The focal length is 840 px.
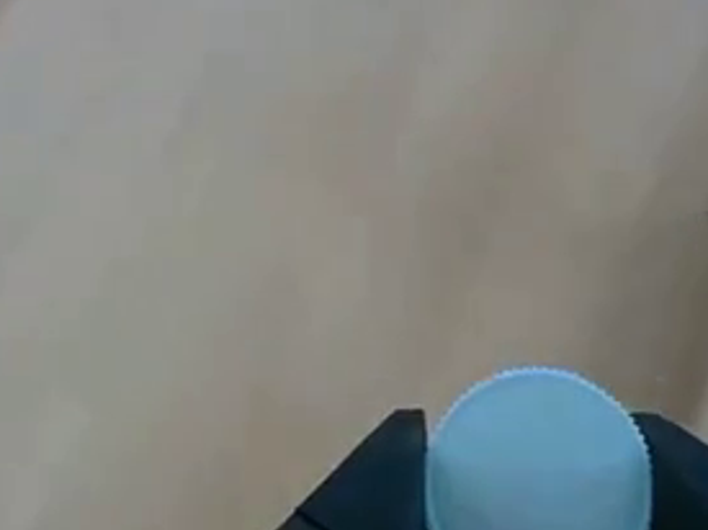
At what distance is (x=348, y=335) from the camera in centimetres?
29.1

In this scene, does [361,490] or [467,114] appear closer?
[361,490]

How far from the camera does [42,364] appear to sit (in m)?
0.285

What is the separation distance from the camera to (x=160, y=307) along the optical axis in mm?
291

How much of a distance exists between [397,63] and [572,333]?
119 mm

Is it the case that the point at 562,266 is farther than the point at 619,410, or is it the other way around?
the point at 562,266

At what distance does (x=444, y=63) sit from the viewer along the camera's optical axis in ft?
1.037

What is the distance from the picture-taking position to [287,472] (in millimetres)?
280

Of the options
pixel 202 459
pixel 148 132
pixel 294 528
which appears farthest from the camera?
pixel 148 132

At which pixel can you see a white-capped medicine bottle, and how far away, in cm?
[539,487], 9.0 cm

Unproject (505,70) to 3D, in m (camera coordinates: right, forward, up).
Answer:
(0.058, 0.316, 0.074)

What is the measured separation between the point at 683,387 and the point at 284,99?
0.179 meters

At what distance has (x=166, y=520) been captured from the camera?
0.903ft

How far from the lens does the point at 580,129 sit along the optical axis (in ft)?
1.025

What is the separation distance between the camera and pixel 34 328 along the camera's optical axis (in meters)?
0.288

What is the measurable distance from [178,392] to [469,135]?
138mm

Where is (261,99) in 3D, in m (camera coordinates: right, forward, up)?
(-0.032, 0.310, 0.059)

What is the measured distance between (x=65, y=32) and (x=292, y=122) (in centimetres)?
8.4
